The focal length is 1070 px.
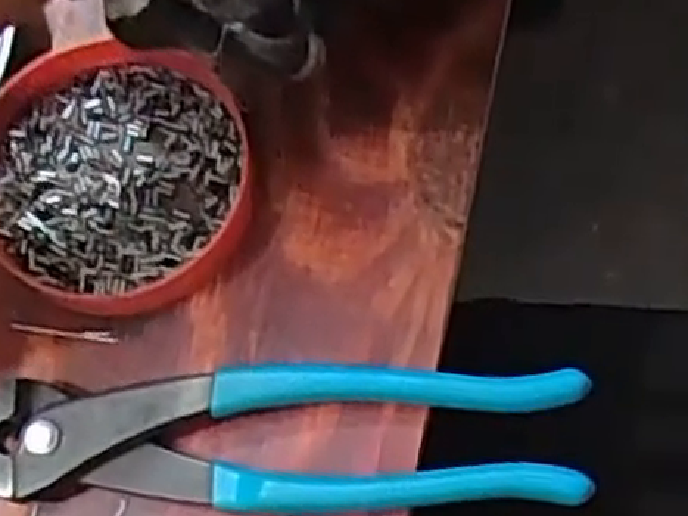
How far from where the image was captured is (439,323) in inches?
12.17

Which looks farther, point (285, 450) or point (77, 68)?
point (77, 68)

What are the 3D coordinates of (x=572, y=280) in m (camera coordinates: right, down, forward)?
(0.228, 0.023, 1.064)

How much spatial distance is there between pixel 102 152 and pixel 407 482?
13.7 cm

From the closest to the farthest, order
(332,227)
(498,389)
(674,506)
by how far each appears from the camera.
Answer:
(498,389), (332,227), (674,506)

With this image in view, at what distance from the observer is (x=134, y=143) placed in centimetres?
33.6

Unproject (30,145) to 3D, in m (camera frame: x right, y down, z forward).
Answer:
(-0.094, -0.033, 0.335)

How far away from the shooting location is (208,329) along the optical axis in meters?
0.316

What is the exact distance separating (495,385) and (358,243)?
6.2 centimetres

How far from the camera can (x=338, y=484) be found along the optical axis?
28.6 cm

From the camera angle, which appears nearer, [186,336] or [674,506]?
[186,336]

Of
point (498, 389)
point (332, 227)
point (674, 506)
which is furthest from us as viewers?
point (674, 506)

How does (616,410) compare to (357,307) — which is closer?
(357,307)

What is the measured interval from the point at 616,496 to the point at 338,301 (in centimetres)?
17.6

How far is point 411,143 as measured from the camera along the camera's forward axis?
1.084ft

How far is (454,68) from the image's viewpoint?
1.103 ft

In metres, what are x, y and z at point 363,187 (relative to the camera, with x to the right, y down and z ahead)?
(0.006, -0.021, 0.328)

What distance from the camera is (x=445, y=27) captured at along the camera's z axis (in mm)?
340

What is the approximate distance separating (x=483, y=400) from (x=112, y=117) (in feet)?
0.471

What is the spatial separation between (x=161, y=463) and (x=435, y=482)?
0.076 metres

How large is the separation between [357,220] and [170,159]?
0.194 feet

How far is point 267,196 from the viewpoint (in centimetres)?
32.4

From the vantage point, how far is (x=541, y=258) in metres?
1.069
